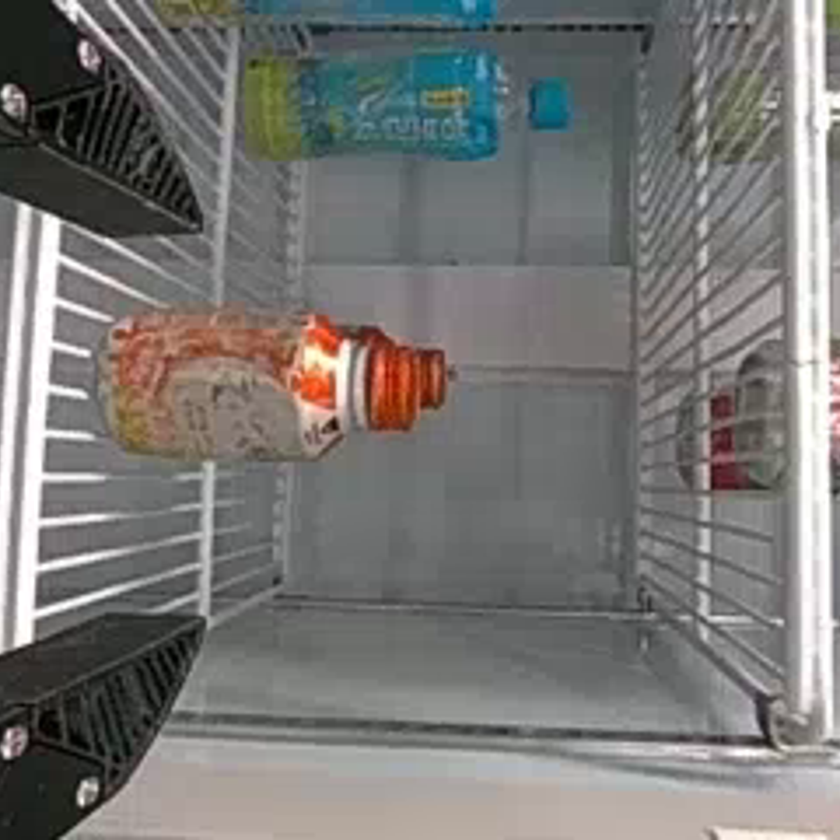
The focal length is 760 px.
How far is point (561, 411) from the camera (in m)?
0.618
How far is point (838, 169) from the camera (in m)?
0.629
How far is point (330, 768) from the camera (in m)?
0.279
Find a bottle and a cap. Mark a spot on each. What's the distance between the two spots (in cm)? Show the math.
Bottle: at (229, 383), depth ≈ 31.0 cm
Cap: at (551, 103), depth ≈ 47.7 cm
Gap across the image ≈ 23.7 cm
Depth gap = 47.7 - 31.0 = 16.7 cm
Distance = √(gap across the image² + depth gap²) = √(23.7² + 16.7²) = 29.0 cm
